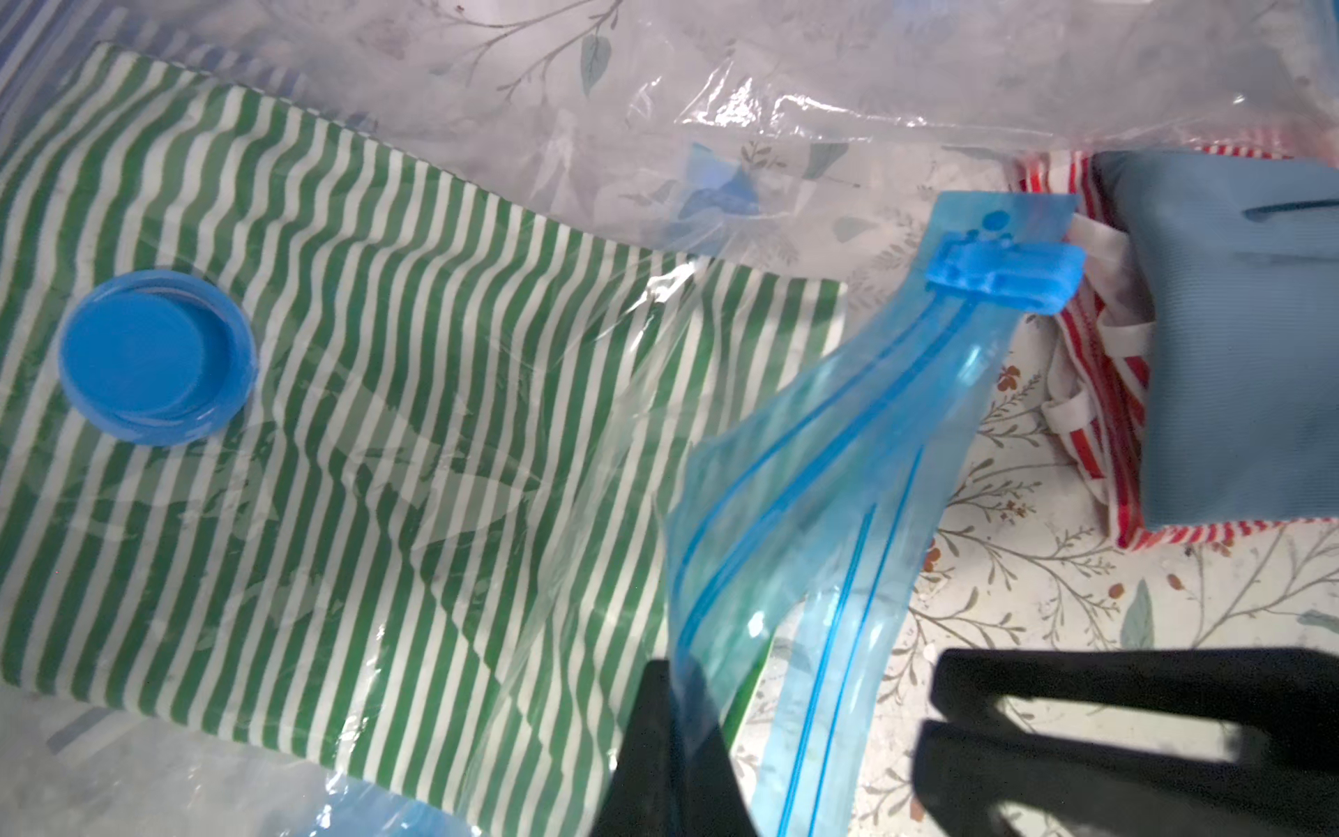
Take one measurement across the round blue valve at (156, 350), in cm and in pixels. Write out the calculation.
Real size ≈ 5.5 cm
Edge pixels: (150, 271), (164, 446)
Apparent size = √((164 − 150)² + (446 − 271)²) = 176 px
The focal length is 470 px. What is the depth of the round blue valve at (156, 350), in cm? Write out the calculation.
Depth = focal length × real size ÷ apparent size = 470 × 5.5 ÷ 176 = 14.7 cm
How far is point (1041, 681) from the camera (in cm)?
11.0
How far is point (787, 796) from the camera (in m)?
0.187
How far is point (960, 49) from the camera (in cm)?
24.8
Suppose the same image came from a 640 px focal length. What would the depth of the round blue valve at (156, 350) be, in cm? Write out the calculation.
Depth = focal length × real size ÷ apparent size = 640 × 5.5 ÷ 176 = 20.0 cm
